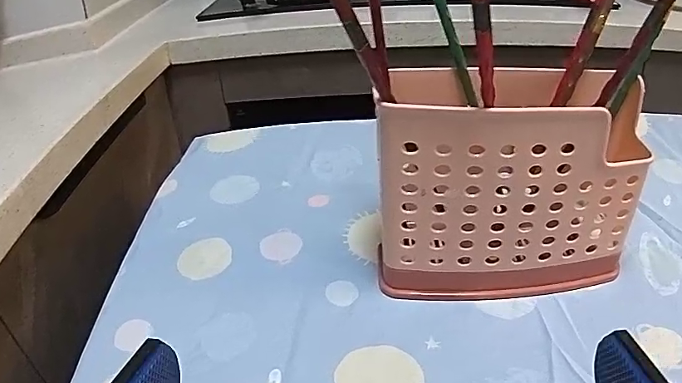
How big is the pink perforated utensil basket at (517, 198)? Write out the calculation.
Actual size ≈ 15.9 cm
Edges: (513, 68), (516, 295)
Size in the image = √((516 − 513)² + (295 − 68)²) = 227 px
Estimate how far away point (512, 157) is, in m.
0.292
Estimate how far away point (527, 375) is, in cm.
29.4
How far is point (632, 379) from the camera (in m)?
0.089
